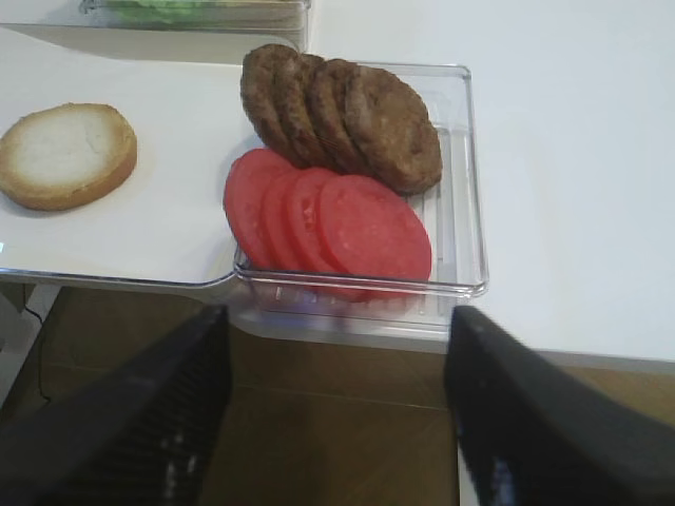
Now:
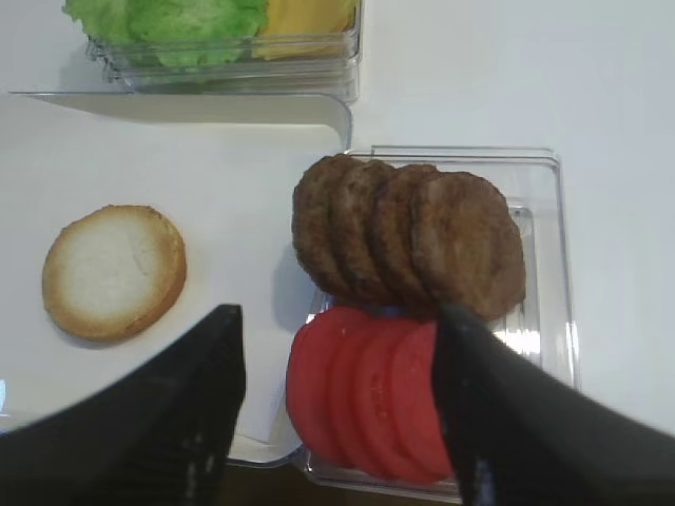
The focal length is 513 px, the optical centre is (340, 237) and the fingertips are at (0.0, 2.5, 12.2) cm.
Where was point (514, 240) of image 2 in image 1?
[432, 137]
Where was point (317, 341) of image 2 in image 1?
[254, 170]
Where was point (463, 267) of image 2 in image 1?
[388, 133]
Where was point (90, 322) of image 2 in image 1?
[36, 186]
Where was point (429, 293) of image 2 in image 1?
[358, 149]
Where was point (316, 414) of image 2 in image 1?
[252, 225]
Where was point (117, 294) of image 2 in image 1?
[67, 167]
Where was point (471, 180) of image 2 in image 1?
[397, 82]
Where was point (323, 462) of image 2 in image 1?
[255, 265]
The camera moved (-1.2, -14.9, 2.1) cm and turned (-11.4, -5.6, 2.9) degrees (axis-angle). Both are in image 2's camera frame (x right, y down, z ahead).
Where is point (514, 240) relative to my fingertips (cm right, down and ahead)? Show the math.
Same point in image 1: (432, 137)
Lens distortion: small
With the camera's turn undone = (432, 137) rotated by (11.4, 5.6, -2.9) degrees = (484, 15)
Shift in y = 15 − 240 = -225 px
Pixels from centre = 15 − 237 = -222 px
Depth = (focal length × move down − pixels from centre × move ahead) / shift = (513 × (-14.9) − (-222) × 2.1) / (-225) = (-7643.7 − (-466.2)) / (-225) = -7177.5 / (-225) = 31.9 cm
Right of the camera = (x − centre x) × depth / focal length = (514 − 340) × 31.9 / 513 = 10.8 cm
Down from the camera = (y − centre y) × depth / focal length = (240 − 237) × 31.9 / 513 = 0.2 cm
Offset = (right, down, depth) − fingertips = (10.8, 0.2, 31.9) − (0.0, 2.5, 12.2) = (10.8, -2.3, 19.7) cm
Is that point where the fingertips would close? no
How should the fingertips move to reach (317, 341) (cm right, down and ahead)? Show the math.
Same point in image 1: (254, 170)
Lens distortion: small
With the camera's turn undone = (254, 170) rotated by (11.4, 5.6, -2.9) degrees = (296, 67)
Shift in y = 67 − 341 = -274 px
Pixels from centre = 67 − 237 = -170 px
Depth = (focal length × move down − pixels from centre × move ahead) / shift = (513 × (-14.9) − (-170) × 2.1) / (-274) = (-7643.7 − (-357)) / (-274) = -7286.7 / (-274) = 26.6 cm
Right of the camera = (x − centre x) × depth / focal length = (317 − 340) × 26.6 / 513 = -1.2 cm
Down from the camera = (y − centre y) × depth / focal length = (341 − 237) × 26.6 / 513 = 5.4 cm
Offset = (right, down, depth) − fingertips = (-1.2, 5.4, 26.6) − (0.0, 2.5, 12.2) = (-1.2, 2.9, 14.4) cm
Is that point where the fingertips would close? no
